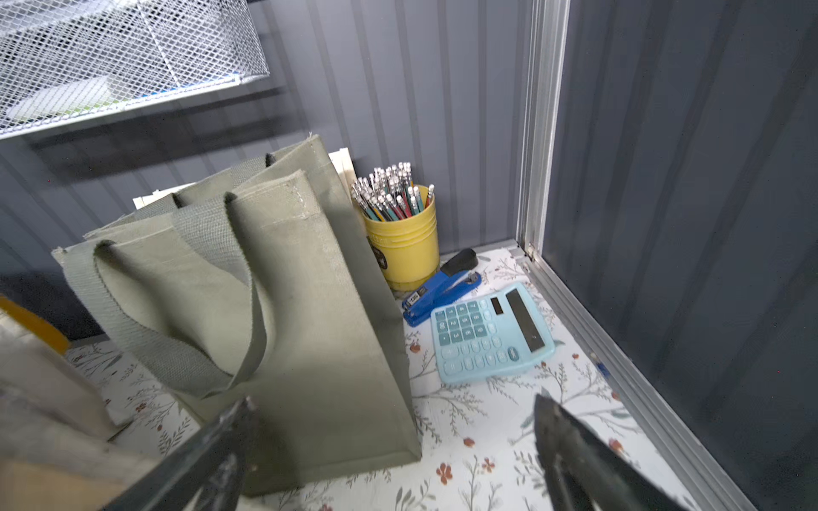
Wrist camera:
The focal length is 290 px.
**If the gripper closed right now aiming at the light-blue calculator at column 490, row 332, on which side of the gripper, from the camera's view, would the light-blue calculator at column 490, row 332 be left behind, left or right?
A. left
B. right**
B

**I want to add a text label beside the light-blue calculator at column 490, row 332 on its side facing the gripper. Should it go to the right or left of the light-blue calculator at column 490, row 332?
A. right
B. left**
B

